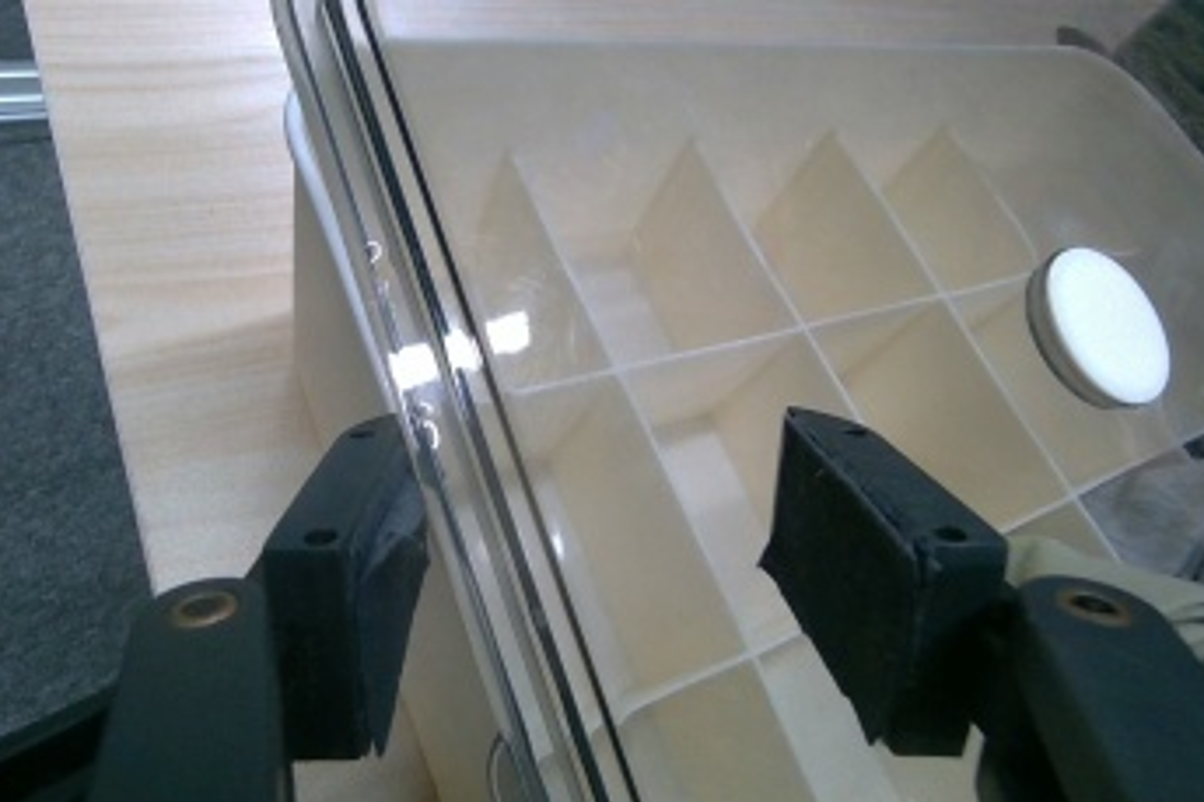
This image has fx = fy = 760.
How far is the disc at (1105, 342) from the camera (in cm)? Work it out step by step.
Actual size ≈ 3.6 cm
Edges: (1050, 260), (1147, 405)
Size in the image = √((1147 − 1050)² + (405 − 260)²) = 174 px
Depth = focal length × actual size / size in the image = 760 × 3.6 / 174 = 15.7 cm
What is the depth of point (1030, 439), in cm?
20.1
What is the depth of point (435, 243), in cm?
10.3
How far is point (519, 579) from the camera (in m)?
0.102
